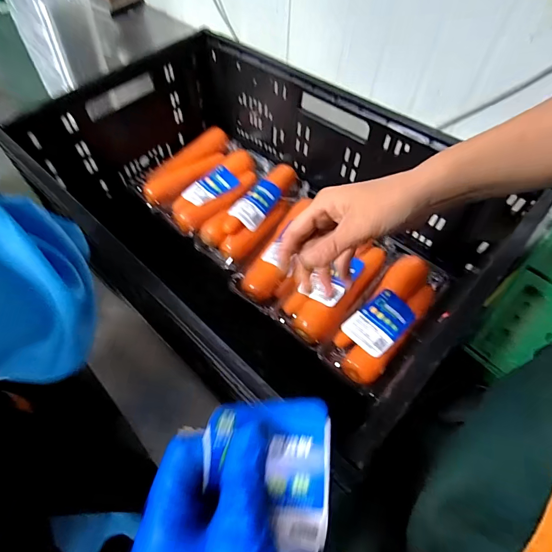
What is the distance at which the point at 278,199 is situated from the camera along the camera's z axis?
61.6cm

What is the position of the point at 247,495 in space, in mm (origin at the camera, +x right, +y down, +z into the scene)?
(-14, 99, 163)

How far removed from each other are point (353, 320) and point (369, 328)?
0.023 meters

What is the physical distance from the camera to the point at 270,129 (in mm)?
663

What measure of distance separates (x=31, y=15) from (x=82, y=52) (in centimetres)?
10.7

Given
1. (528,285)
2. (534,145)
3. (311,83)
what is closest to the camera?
(534,145)

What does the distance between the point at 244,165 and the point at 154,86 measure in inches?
8.18

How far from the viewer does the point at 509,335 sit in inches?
21.63

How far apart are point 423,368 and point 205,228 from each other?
41.2cm

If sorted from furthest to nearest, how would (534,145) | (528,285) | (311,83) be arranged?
1. (528,285)
2. (311,83)
3. (534,145)

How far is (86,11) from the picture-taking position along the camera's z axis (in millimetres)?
635

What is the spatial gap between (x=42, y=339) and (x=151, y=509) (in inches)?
6.77

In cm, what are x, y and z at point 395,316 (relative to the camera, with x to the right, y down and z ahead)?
(16.5, 5.4, 51.7)

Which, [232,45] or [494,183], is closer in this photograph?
[494,183]

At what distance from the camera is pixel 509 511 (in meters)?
0.196

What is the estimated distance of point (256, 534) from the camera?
15.5 centimetres

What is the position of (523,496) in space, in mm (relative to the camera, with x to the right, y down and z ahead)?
(124, 111, 194)

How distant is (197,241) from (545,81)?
629mm

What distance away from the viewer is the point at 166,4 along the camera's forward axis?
114.2cm

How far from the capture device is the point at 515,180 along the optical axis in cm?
28.7

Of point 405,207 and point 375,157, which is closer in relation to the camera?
point 405,207

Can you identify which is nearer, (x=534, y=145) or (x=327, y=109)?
(x=534, y=145)

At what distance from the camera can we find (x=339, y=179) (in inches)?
24.68
